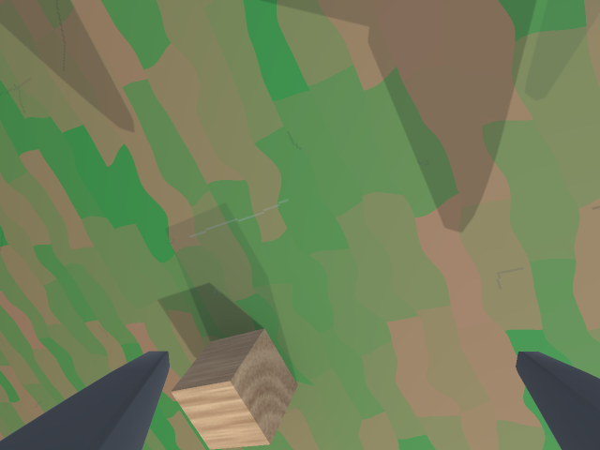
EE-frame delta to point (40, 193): Left: 10.9 cm, up: 1.8 cm, forward: 8.2 cm
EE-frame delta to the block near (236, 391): Left: 2.9 cm, down: 3.3 cm, forward: 3.2 cm
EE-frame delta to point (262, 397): Left: 2.2 cm, down: 4.1 cm, forward: 3.9 cm
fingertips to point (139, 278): 10.3 cm
